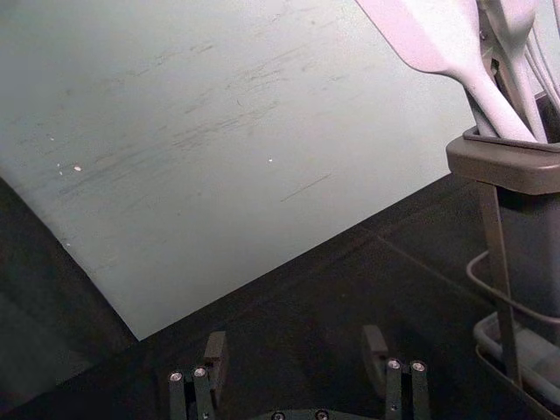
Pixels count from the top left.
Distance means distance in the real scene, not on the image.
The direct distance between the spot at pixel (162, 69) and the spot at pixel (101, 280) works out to 410 millimeters.
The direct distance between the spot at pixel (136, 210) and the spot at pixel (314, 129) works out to 386 millimeters.
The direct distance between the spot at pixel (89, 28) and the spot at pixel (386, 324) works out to 596 millimeters.
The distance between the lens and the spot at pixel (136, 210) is 643 millimeters.
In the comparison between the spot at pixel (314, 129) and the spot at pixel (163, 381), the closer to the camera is the spot at pixel (163, 381).
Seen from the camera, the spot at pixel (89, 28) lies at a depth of 536 millimeters.
